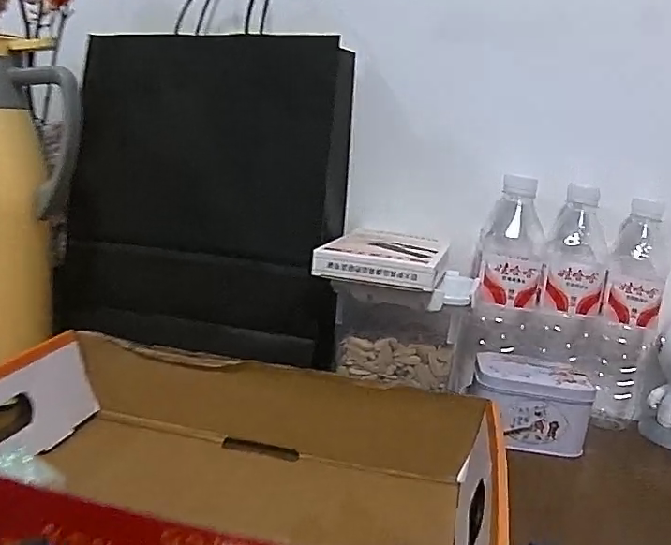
The picture puts the spot at pixel (x=385, y=38) at a depth of 0.67 m.
Along the camera's viewing axis, the spot at pixel (x=85, y=366) is 0.52 m out.
The spot at pixel (x=127, y=316) sits 0.63 m from the camera.
Looking through the camera, the spot at pixel (x=448, y=404) is about 0.48 m away.
